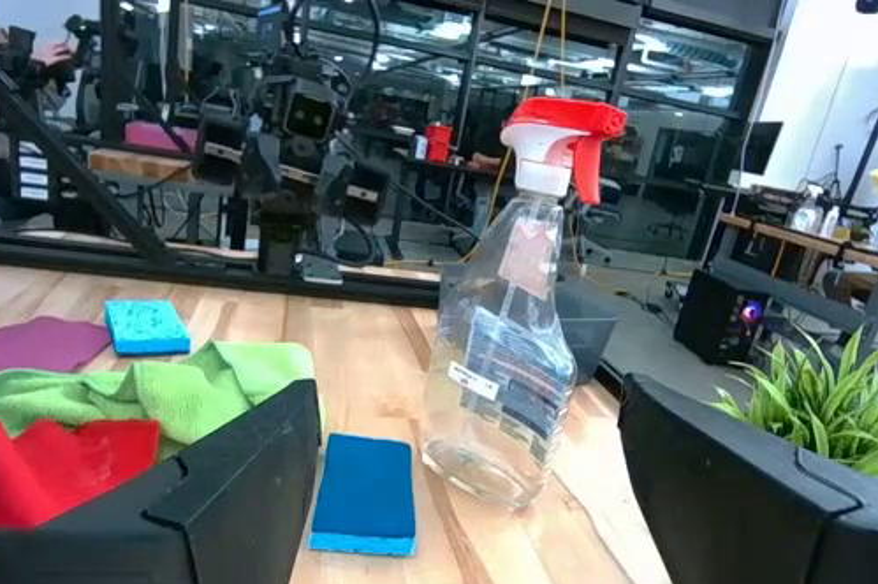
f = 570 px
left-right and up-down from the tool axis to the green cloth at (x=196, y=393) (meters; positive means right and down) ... -0.16, 0.12
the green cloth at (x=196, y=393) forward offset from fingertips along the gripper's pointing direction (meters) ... 0.23
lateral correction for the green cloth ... left
